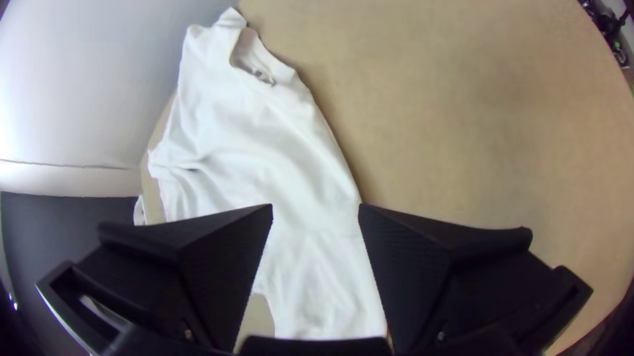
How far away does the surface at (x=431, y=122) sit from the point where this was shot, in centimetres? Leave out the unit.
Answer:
19.0
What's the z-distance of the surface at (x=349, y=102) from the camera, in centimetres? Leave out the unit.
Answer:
23.9
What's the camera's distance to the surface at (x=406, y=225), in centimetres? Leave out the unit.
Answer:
6.2
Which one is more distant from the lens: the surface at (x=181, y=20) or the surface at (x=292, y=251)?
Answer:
surface at (x=181, y=20)
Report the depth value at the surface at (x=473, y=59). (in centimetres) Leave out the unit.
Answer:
16.4
